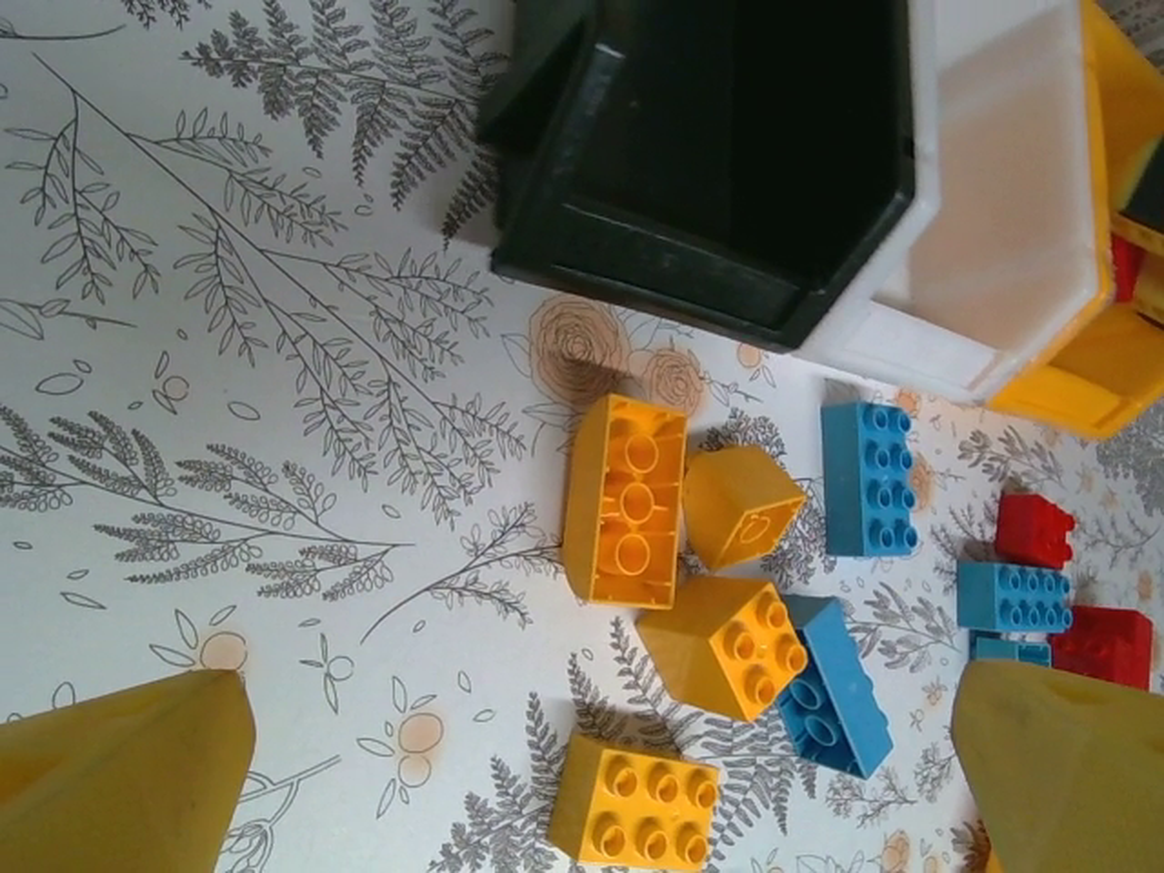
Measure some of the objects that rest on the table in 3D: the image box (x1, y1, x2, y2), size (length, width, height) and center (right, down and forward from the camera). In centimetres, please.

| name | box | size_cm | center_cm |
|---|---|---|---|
| yellow toy brick | [637, 577, 808, 722] | [3.5, 3.3, 4.3] | [4.3, 6.8, 23.2] |
| yellow toy brick | [562, 395, 686, 609] | [6.3, 3.5, 2.3] | [1.1, 2.1, 23.0] |

